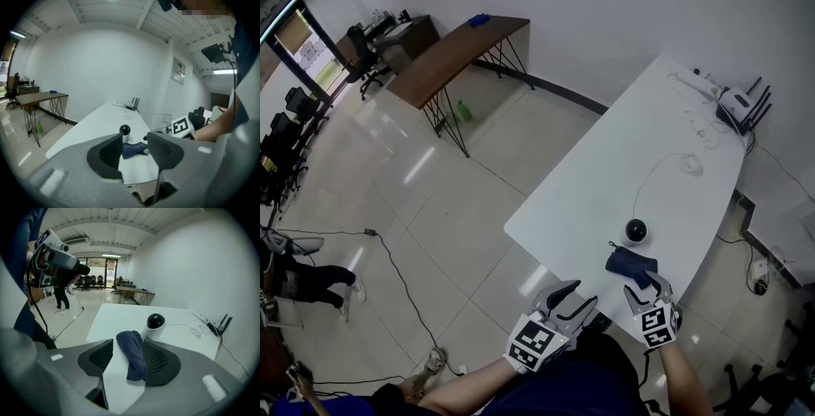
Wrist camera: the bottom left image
Estimate depth: the dark blue cloth at (132, 356). Report lengths in meters. Just the number.
=> 0.120
What's the depth to point (79, 330)? Report lengths in meters. Just the number.
=> 0.973
How much distance separates the camera from point (146, 273)? Report lengths in meters. Just the number.
=> 1.776
distance from the dark blue cloth at (132, 356) to point (106, 336)? Report lengths in meters. Just the number.
=> 0.121
How far away from the viewer does point (84, 316) sit? Report lengths in meters. Just the number.
=> 1.360
camera to point (99, 287) distance pls
Report lengths in meters. Just the number.
=> 3.978
In this picture, how far from the camera is point (179, 266)? Report lengths in meters. Just the number.
=> 0.753
Is point (91, 315) nearer to the camera than point (106, 336), or the other way round?
=> point (106, 336)
